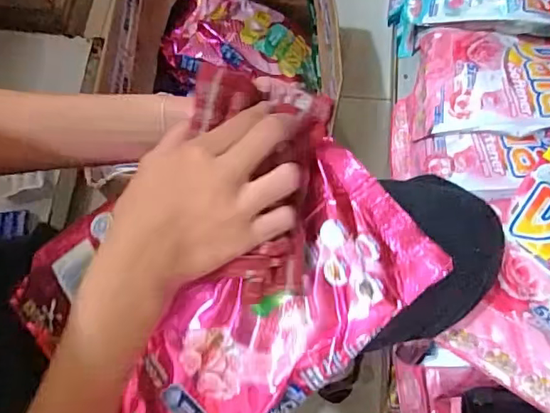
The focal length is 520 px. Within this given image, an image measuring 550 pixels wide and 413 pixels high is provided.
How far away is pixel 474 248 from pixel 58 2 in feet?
3.516

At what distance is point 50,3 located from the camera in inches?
43.95

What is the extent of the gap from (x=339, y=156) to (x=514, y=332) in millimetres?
204

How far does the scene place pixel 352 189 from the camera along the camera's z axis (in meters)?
0.371

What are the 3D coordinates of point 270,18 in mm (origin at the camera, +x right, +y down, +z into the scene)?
(-8, -362, 982)

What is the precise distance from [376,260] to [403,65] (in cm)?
71.6

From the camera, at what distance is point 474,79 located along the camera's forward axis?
548 millimetres

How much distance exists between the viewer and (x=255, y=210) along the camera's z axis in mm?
308

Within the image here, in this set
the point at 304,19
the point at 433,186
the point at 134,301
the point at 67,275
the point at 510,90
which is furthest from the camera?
the point at 304,19

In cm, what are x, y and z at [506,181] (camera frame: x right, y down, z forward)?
(23.2, -2.5, 50.6)

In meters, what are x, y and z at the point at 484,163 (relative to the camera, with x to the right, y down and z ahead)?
(0.215, -0.044, 0.519)

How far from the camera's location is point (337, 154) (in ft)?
1.251

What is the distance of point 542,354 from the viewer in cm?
40.2

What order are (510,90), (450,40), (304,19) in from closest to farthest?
(510,90) → (450,40) → (304,19)

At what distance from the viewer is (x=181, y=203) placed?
307 mm

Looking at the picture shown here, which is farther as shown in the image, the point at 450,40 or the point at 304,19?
the point at 304,19

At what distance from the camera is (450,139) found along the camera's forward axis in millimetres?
534

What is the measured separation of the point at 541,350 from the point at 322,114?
254 mm

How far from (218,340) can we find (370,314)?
10.2cm

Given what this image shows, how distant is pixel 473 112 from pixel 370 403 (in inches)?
22.51

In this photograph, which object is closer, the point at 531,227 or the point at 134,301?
the point at 134,301

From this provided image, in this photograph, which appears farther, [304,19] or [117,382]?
[304,19]

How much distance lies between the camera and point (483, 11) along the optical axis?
56.2 cm
